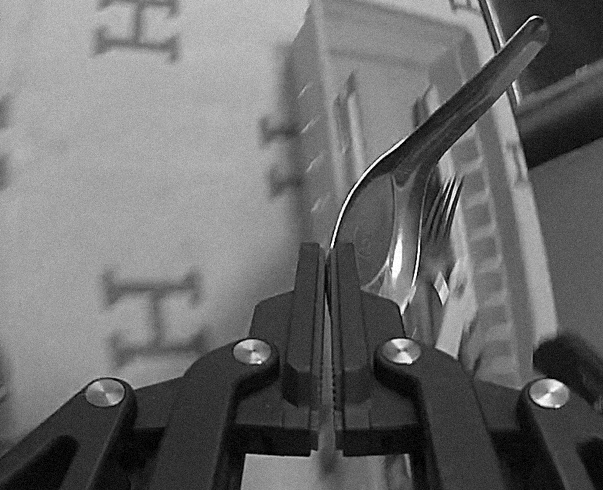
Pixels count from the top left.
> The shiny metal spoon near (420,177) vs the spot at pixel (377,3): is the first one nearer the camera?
Yes
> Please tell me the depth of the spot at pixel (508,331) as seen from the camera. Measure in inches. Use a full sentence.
Looking through the camera, the spot at pixel (508,331) is about 10.2 inches away.
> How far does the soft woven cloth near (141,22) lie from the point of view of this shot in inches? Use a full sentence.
From where the picture was taken, the soft woven cloth near (141,22) is about 8.7 inches away.
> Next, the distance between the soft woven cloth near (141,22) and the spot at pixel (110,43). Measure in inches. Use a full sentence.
The segment joining the soft woven cloth near (141,22) and the spot at pixel (110,43) has a length of 0.9 inches.
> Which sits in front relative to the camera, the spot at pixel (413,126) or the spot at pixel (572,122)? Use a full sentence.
From the camera's viewpoint, the closer of the spot at pixel (413,126) and the spot at pixel (572,122) is the spot at pixel (413,126).
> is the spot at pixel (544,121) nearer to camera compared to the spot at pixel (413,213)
No
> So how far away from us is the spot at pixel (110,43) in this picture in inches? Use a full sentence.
The spot at pixel (110,43) has a depth from the camera of 8.4 inches.
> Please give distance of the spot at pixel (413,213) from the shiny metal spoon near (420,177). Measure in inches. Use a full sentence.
Taking depth into account, the spot at pixel (413,213) and the shiny metal spoon near (420,177) are 0.5 inches apart.
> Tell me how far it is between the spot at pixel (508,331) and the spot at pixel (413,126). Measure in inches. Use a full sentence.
The spot at pixel (508,331) and the spot at pixel (413,126) are 5.5 inches apart.
